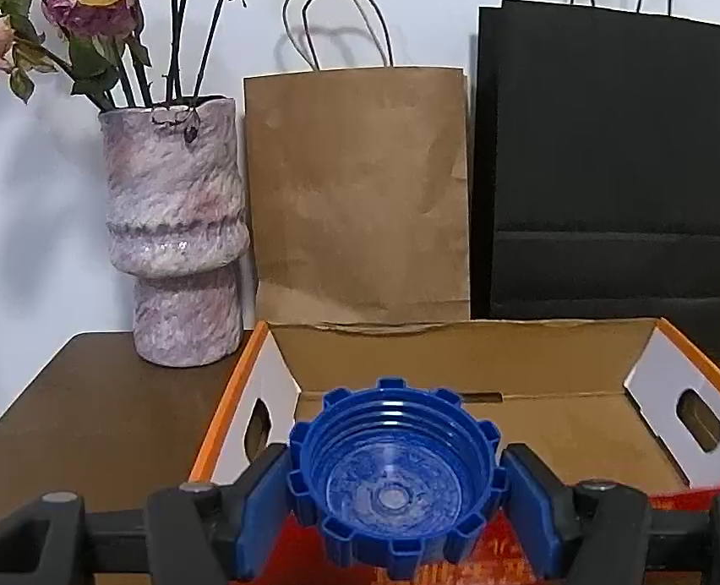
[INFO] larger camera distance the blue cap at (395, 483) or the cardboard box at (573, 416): cardboard box
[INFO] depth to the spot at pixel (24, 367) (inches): 28.2
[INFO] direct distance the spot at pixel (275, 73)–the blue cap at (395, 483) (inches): 21.0
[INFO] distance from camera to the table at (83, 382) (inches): 21.8
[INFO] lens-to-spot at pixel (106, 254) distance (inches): 26.3
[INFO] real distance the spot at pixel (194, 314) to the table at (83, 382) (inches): 5.1
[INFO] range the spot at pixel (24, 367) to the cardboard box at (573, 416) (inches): 25.3
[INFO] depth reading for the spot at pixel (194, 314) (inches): 22.4
